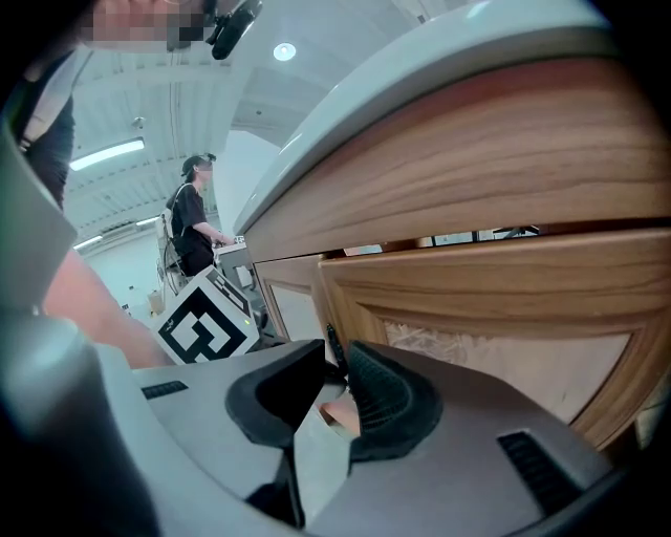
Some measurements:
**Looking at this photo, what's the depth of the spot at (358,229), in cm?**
11.5

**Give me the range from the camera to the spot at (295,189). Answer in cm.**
15.3

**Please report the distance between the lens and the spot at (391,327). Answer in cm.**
11.8

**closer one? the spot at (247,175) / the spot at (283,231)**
spot at (283,231)

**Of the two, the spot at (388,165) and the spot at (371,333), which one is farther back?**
spot at (371,333)

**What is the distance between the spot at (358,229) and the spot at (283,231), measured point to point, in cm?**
11.8

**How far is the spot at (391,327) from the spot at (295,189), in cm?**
15.9

